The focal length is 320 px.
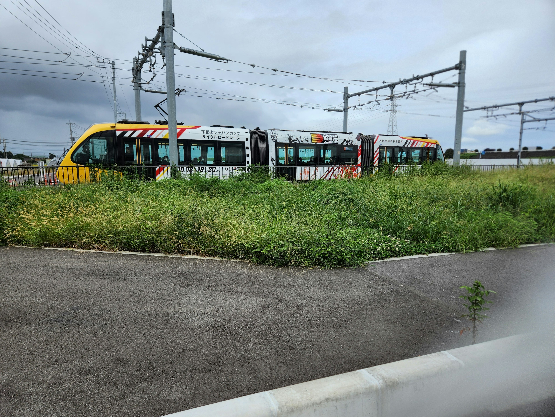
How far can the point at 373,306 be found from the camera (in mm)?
3791

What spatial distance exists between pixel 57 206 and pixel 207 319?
5.95m

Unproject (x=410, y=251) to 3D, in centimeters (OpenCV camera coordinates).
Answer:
(243, 78, 586)

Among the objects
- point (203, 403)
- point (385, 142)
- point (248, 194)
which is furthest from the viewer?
point (385, 142)

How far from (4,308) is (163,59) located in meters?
12.9

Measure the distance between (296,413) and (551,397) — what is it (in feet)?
6.62

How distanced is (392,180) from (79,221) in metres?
9.52

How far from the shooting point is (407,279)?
464cm

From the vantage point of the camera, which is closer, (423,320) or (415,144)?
(423,320)

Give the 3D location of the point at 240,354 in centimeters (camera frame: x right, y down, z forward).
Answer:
(-32, 128, 283)

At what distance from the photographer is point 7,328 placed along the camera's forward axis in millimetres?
3254

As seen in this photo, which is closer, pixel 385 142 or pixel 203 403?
pixel 203 403

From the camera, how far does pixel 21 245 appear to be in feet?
22.0

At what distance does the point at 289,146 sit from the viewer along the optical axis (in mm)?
19391

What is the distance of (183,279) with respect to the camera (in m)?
4.60

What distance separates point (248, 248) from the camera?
17.9 feet

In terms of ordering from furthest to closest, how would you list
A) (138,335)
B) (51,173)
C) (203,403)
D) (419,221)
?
1. (51,173)
2. (419,221)
3. (138,335)
4. (203,403)

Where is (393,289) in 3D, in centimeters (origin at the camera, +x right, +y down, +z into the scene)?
(154, 107, 428)

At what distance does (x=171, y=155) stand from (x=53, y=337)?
9856mm

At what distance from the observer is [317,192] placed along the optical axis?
350 inches

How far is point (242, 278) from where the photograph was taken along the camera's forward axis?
4.65 metres

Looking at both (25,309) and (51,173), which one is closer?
(25,309)

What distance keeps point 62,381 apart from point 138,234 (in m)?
3.84
